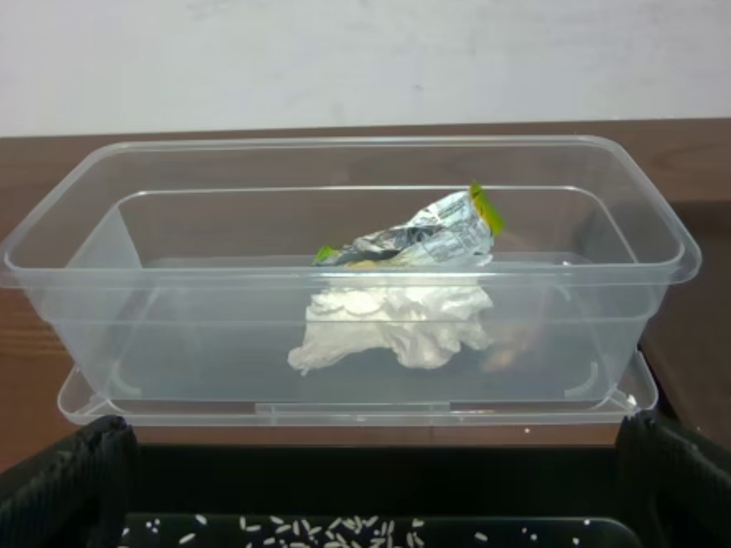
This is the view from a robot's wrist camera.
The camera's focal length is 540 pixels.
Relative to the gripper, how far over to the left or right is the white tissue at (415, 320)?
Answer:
right by 2 cm
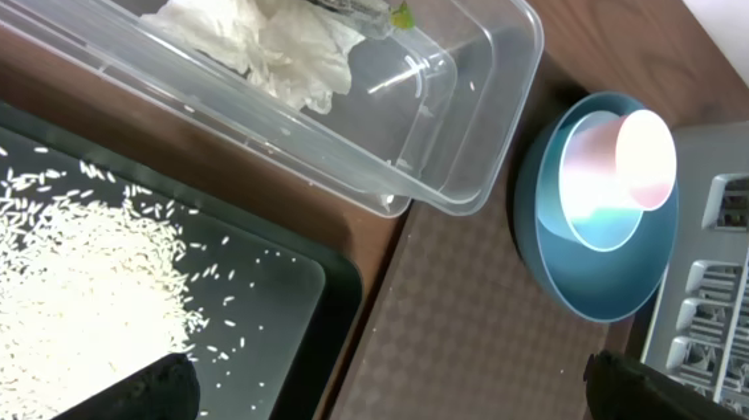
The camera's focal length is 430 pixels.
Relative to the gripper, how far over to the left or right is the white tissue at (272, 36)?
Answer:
left by 6 cm
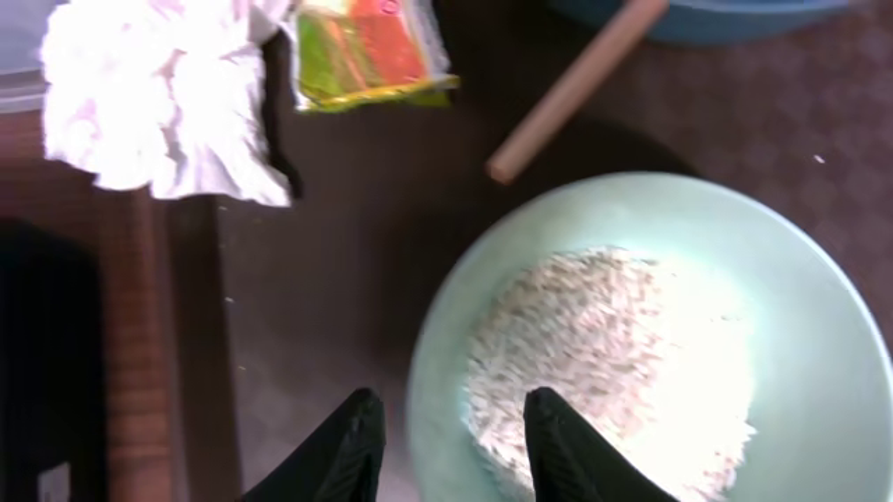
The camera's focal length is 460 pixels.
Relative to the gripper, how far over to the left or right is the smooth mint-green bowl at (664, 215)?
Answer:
right by 6 cm
